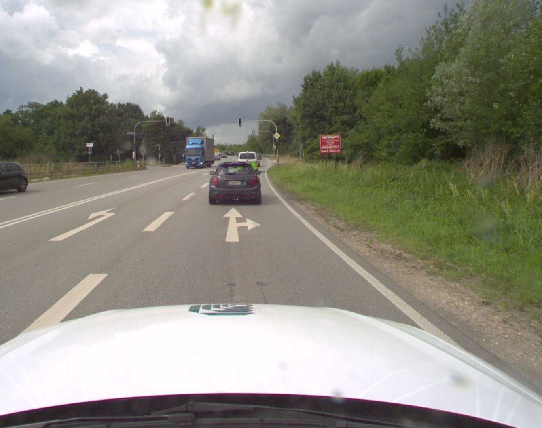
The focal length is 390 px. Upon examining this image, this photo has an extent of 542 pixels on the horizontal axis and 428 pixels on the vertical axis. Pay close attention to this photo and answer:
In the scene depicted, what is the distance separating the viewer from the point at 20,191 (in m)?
17.4

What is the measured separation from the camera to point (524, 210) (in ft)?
28.5

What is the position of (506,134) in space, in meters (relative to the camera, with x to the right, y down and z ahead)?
(7.51, -2.66, 13.76)

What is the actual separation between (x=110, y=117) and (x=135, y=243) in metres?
44.4

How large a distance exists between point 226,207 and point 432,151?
12.5m

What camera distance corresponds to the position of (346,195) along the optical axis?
1349cm

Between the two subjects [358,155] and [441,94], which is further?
[358,155]

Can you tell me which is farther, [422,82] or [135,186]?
[135,186]

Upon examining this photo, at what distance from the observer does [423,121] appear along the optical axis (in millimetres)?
19038

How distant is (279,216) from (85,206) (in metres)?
6.41

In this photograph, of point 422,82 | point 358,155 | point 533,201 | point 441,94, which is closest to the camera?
point 533,201

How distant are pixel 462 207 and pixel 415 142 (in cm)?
1125

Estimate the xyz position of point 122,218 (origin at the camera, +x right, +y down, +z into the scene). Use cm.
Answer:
(-382, 12, 968)

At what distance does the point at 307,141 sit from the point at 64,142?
27776mm

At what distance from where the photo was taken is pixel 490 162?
13.2 meters

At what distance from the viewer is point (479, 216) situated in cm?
799

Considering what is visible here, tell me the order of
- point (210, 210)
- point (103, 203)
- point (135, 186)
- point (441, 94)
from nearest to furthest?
point (210, 210), point (103, 203), point (441, 94), point (135, 186)

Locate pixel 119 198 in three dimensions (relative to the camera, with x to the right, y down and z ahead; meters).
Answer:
(-5.82, -0.55, 14.39)

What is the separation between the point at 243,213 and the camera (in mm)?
10752

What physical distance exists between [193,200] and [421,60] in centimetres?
1315

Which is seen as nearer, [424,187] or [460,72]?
[424,187]

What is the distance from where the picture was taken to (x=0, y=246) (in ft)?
21.2

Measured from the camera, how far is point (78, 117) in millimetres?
48362
